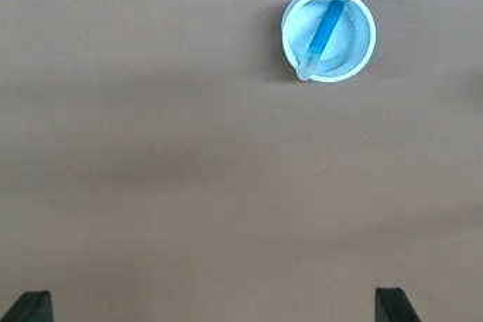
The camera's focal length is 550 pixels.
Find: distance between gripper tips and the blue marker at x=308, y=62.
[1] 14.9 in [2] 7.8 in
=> [1]
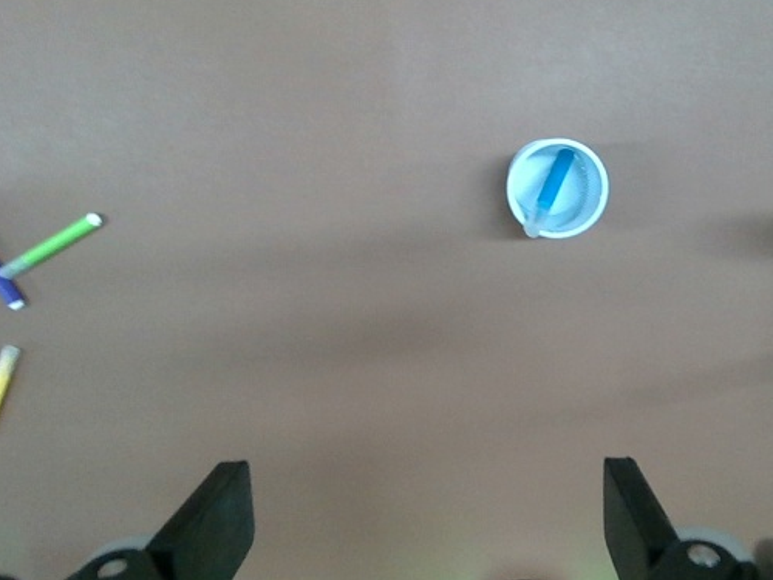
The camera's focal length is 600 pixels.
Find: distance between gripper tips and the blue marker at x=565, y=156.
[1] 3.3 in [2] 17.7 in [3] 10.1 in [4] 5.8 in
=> [2]
